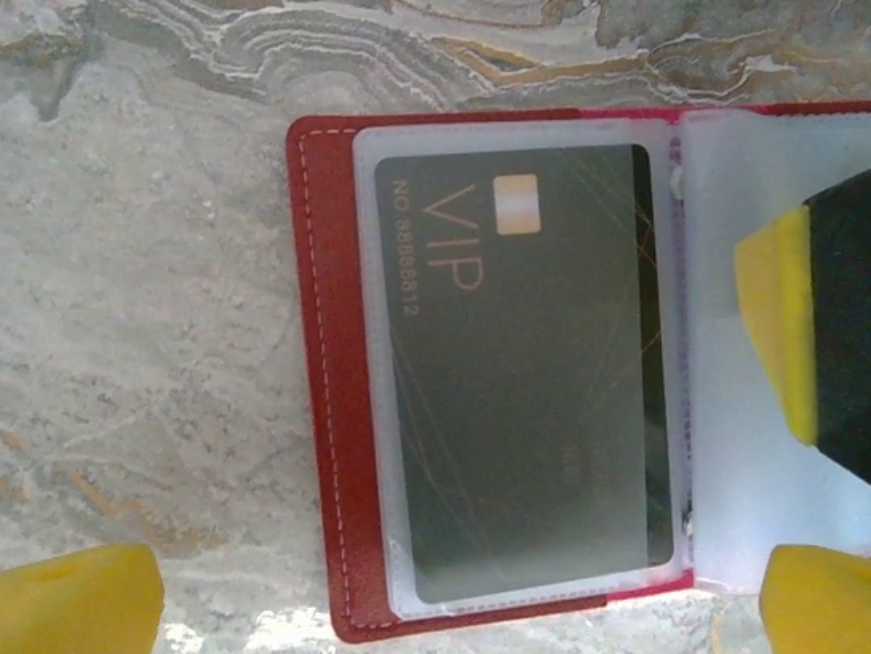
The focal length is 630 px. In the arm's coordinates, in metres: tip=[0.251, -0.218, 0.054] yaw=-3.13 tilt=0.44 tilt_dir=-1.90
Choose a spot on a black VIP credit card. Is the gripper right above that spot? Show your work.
Black VIP credit card: at (524, 376)
Where the gripper would land: (437, 520)
Offset right in the image ≈ 0.017 m
Offset up in the image ≈ 0.028 m
Image right, in the arm's axes = (cos(yaw), sin(yaw)) = (cos(-3.13), sin(-3.13)) = (-1.000, -0.012)
Image up, in the arm's axes = (-sin(yaw), cos(yaw)) = (0.012, -1.000)
Move = offset right · image right + offset up · image up = 0.017 · (-1.000, -0.012) + 0.028 · (0.012, -1.000) = (-0.017, -0.028) m
Target = tip + move = (0.251, -0.218) + (-0.017, -0.028) = (0.234, -0.246) m
Distance to move = √((-0.017)² + (-0.028)²) = 0.033 m
Lined up (within 0.02 m)? 0.033 ≥ 0.02, so no
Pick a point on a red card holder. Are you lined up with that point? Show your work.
Red card holder: at (325, 440)
Where the gripper would land: (437, 520)
Offset right in the image ≈ -0.021 m
Offset up in the image ≈ 0.015 m
Image right, in the arm's axes = (cos(yaw), sin(yaw)) = (cos(-3.13), sin(-3.13)) = (-1.000, -0.012)
Image up, in the arm's axes = (-sin(yaw), cos(yaw)) = (0.012, -1.000)
Move = offset right · image right + offset up · image up = -0.021 · (-1.000, -0.012) + 0.015 · (0.012, -1.000) = (0.021, -0.015) m
Target = tip + move = (0.251, -0.218) + (0.021, -0.015) = (0.272, -0.233) m
Distance to move = √(0.021² + (-0.015)²) = 0.026 m
Lined up (within 0.02 m)? 0.026 ≥ 0.02, so no
